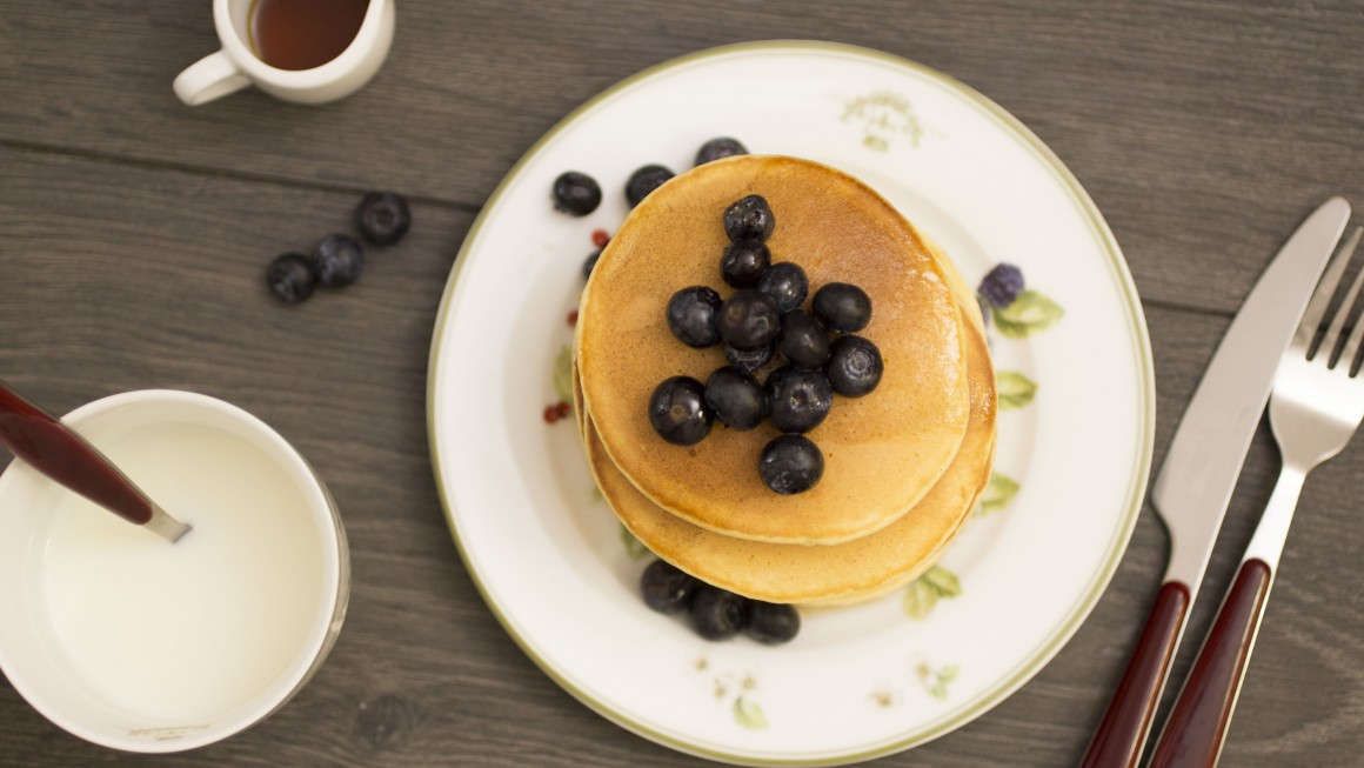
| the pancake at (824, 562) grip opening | 9 cm. |
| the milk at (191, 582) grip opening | 8 cm. |
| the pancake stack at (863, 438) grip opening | 11 cm. |
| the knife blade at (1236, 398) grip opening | 2 cm. |
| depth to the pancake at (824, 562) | 44 cm. |
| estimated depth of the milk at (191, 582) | 43 cm. |
